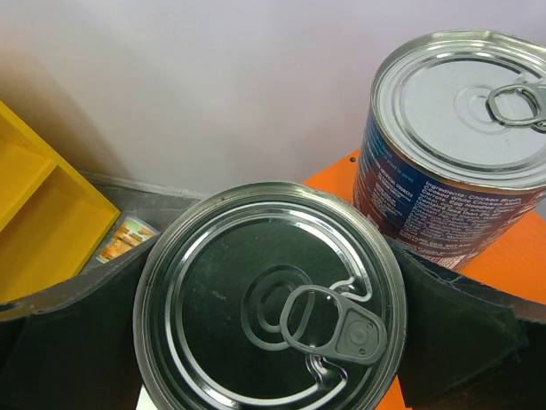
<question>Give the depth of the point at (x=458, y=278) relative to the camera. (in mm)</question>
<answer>96 millimetres</answer>
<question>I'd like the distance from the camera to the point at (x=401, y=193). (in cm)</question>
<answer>14.5 centimetres</answer>
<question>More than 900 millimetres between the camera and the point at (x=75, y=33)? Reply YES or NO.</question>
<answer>NO</answer>
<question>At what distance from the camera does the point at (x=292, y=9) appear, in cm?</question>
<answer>31.3 centimetres</answer>
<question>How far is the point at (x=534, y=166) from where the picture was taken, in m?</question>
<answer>0.124 metres</answer>
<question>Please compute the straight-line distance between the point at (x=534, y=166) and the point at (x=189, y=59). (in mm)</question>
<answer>356 millimetres</answer>
